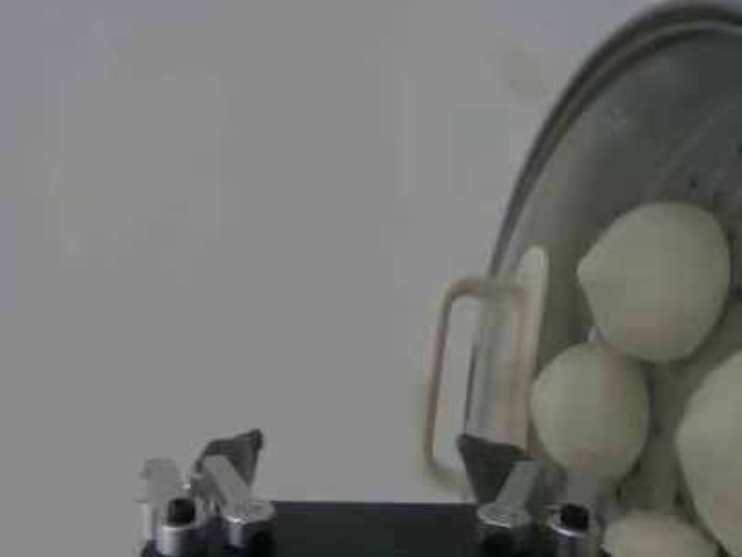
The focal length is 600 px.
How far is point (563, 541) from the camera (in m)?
0.144
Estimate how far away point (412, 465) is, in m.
0.569
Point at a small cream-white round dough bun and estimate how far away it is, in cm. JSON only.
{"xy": [655, 263], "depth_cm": 26.9}
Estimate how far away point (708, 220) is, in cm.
27.9
